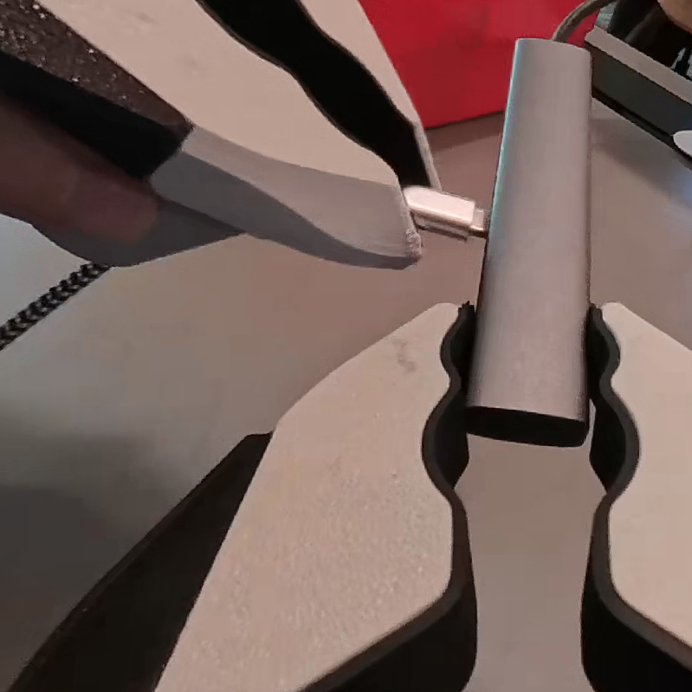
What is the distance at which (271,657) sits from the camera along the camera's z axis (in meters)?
0.070

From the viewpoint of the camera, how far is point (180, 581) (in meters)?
0.081

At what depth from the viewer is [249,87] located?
0.120 m

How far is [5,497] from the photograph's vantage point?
0.203 m

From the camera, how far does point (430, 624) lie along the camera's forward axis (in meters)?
0.070

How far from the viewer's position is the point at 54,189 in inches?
4.95

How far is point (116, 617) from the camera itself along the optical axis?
0.078 m

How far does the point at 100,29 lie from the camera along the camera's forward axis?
0.348ft
